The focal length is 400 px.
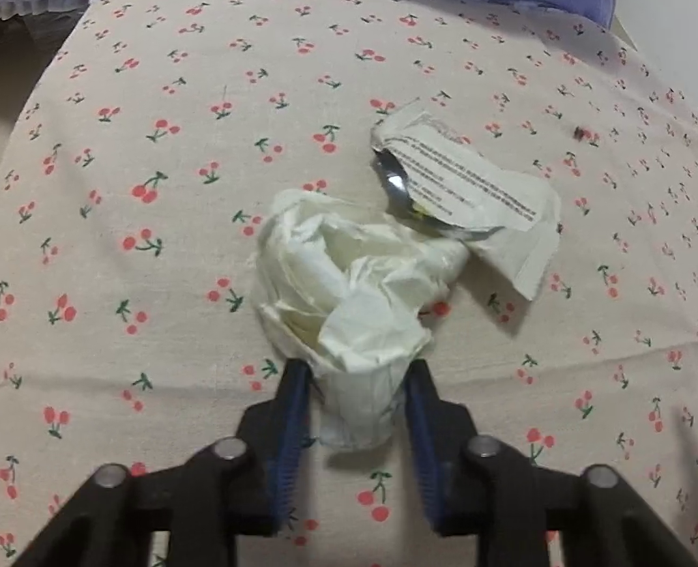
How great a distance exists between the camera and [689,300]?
0.192 meters

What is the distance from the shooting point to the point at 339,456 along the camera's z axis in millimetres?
129

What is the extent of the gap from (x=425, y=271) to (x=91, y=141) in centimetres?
17.3

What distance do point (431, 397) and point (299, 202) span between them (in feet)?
0.248

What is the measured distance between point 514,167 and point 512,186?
51 mm

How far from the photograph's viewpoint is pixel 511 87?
0.231 m

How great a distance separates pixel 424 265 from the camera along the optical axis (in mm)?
131

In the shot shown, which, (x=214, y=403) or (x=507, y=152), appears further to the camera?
(x=507, y=152)

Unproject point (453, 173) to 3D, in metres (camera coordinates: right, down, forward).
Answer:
(0.044, -0.046, 0.158)

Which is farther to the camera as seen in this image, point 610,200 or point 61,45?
point 61,45

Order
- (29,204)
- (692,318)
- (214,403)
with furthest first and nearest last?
(692,318)
(29,204)
(214,403)

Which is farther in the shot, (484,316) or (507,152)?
(507,152)

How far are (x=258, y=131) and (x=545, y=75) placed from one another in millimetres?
219

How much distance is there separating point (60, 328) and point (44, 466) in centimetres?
5.6

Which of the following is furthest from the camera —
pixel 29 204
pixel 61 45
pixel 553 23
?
pixel 61 45

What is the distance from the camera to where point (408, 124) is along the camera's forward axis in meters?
0.187

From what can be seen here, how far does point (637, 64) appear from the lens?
0.279 metres

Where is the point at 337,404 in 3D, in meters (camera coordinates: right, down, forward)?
(-0.004, 0.036, 0.116)

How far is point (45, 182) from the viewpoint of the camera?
155 millimetres

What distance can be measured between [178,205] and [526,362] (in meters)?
0.160

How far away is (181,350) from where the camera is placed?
133 millimetres

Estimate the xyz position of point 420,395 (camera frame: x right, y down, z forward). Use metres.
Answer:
(0.019, 0.030, 0.102)

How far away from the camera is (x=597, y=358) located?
161 millimetres
